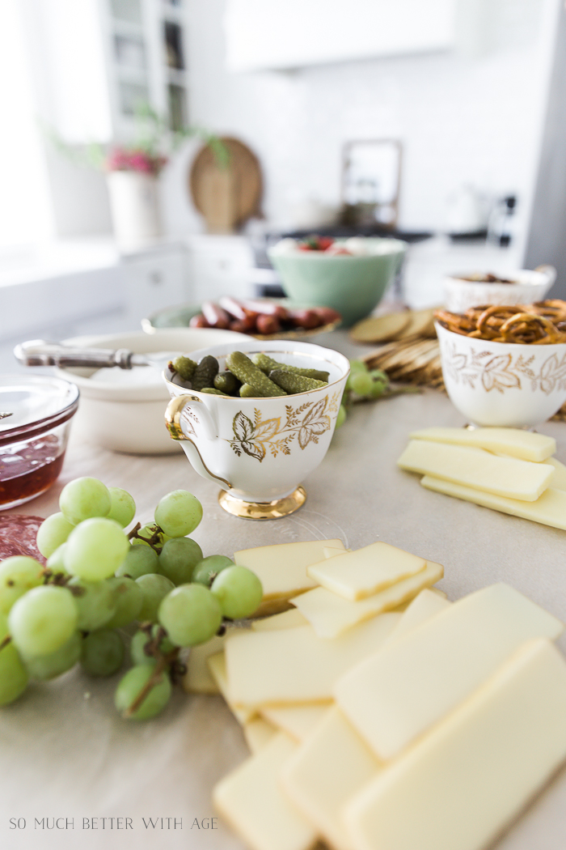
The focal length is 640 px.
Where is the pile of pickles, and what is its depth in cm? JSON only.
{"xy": [245, 376], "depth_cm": 34.4}
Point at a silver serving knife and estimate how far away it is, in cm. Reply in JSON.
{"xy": [86, 356], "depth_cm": 43.7}
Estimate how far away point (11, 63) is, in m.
1.480
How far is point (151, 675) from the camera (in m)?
0.242
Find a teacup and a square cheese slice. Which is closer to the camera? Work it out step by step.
Teacup: at (259, 430), depth ≈ 32.1 cm
Square cheese slice: at (296, 662), depth ≈ 25.1 cm
Comparison: 25.1 < 32.1
Closer to the camera: square cheese slice
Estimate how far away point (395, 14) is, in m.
1.285
